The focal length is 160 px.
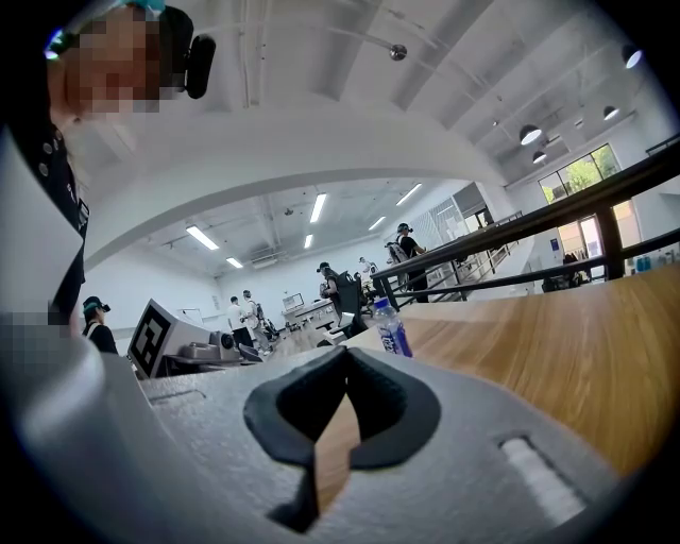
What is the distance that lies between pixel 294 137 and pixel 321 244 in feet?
14.488

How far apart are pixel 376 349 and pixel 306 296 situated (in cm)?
491.7

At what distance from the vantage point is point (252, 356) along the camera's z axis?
4.069 ft

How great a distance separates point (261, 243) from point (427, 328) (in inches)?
214.50

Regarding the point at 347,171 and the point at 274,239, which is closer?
the point at 347,171

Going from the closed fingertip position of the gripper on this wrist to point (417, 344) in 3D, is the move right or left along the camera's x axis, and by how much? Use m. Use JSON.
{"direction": "right", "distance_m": 0.264}

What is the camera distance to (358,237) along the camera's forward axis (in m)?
6.125

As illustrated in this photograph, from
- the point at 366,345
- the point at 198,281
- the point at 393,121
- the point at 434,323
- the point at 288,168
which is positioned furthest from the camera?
the point at 198,281

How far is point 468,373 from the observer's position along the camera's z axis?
0.265 metres

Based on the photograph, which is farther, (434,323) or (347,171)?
(347,171)

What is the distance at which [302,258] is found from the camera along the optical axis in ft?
17.902

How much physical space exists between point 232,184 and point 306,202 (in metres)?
3.115

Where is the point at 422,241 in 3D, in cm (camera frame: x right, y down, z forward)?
(291.3, -95.4, 546.5)

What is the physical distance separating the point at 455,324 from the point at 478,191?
17.475 feet

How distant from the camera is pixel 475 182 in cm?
346.6

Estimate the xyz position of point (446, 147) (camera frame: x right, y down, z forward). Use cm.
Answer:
(223.3, -258.7, 259.3)

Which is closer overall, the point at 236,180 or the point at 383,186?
the point at 236,180

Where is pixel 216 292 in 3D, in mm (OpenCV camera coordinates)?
(-4408, 870, 4735)

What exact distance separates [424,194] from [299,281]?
5.259m

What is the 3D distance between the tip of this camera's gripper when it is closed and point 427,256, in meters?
0.969

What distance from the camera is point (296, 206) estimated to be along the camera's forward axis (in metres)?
4.138

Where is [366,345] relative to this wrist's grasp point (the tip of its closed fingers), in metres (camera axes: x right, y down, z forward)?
(0.112, 0.293, 0.560)

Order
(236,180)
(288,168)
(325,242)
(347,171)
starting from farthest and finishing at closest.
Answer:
(325,242) > (347,171) > (288,168) > (236,180)

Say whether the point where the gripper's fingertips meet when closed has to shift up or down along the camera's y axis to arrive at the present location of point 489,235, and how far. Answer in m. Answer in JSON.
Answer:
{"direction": "up", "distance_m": 0.194}

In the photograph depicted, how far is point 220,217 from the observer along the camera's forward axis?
3.185 meters

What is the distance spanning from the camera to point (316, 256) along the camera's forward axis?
553.4cm

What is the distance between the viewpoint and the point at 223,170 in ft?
3.908
